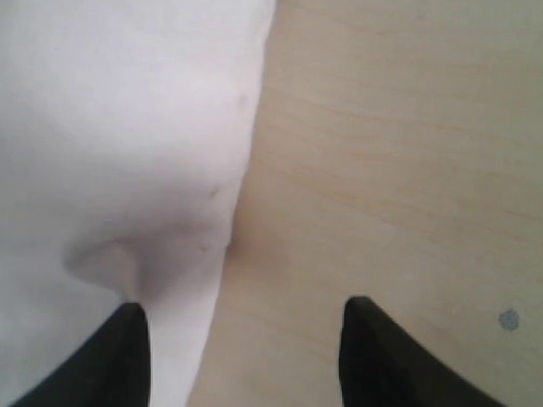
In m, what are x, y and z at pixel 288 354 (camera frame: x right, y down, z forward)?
(0.005, 0.043, 0.152)

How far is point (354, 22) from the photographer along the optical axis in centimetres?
12.7

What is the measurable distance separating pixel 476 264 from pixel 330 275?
36 mm

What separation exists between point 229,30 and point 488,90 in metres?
0.06

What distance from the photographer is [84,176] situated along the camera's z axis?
151 millimetres

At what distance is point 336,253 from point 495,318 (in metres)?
0.04

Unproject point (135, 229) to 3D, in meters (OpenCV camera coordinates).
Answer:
(-0.040, 0.008, 0.154)

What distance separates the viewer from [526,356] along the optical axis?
0.401 ft

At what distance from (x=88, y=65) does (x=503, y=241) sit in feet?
0.37

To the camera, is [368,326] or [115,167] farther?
[115,167]

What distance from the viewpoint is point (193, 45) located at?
140 millimetres

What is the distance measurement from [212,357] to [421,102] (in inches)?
3.87

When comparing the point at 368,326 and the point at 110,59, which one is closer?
the point at 368,326

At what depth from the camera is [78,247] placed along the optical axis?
0.522 ft

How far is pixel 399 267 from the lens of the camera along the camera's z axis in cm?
13.2

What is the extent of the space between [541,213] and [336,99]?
52mm

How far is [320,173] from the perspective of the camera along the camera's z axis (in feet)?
0.45

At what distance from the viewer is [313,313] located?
0.15 metres

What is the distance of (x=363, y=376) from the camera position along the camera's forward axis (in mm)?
104

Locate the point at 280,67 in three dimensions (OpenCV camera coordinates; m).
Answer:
(0.002, -0.035, 0.138)

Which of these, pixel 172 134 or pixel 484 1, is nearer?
pixel 484 1
